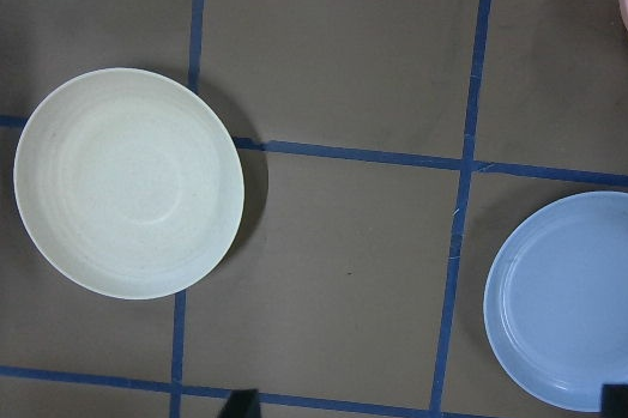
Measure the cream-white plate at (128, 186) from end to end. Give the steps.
True size ≈ 19.9 cm
Edge pixels: (129, 70), (129, 298)
Size in pixels = 298 - 70 = 228 px
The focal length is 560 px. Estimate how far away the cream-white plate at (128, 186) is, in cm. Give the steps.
Distance from the camera = focal length · true size / size in pixels = 560 · 19.9 / 228 = 48.9 cm
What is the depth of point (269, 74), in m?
0.489
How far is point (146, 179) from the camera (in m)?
0.499
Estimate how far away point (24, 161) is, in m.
0.480
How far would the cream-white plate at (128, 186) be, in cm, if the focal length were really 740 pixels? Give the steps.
Distance from the camera = focal length · true size / size in pixels = 740 · 19.9 / 228 = 64.6 cm
